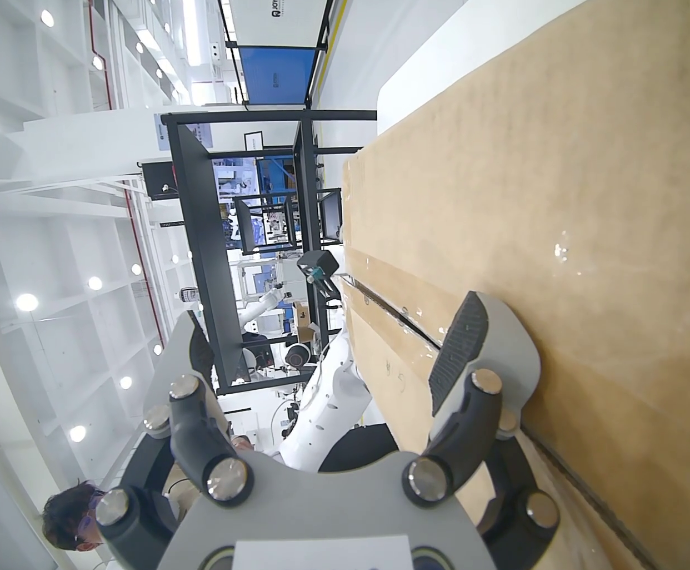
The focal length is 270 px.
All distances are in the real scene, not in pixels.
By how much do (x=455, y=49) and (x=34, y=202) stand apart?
424.9cm

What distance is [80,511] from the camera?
0.660 meters

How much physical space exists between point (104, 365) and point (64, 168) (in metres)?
2.567

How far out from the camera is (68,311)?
303.6cm

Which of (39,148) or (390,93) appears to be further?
(39,148)

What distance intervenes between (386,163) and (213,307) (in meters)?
0.727

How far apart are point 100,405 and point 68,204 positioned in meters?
2.634

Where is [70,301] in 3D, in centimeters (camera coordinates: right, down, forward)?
(-336.9, 21.8, 307.8)

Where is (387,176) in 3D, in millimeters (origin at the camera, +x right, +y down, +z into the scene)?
(27, -72, 185)

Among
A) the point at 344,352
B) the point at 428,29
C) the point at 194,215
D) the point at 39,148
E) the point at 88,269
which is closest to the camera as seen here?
the point at 344,352

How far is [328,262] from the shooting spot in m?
0.398

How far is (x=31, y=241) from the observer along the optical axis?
2.619m

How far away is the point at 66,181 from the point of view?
2.709 meters

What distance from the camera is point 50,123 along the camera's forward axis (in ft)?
8.262

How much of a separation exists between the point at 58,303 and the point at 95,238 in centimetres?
113.2

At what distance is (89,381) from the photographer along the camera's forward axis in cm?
324.2

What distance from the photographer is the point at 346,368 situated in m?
0.434

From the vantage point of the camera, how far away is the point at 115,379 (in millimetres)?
3720

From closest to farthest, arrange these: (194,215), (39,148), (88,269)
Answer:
(194,215)
(39,148)
(88,269)

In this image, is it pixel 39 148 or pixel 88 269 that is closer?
pixel 39 148

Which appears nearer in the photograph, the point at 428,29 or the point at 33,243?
the point at 428,29

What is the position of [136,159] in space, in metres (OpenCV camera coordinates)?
(-2.348, -1.387, 2.858)

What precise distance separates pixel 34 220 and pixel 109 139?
3.986ft
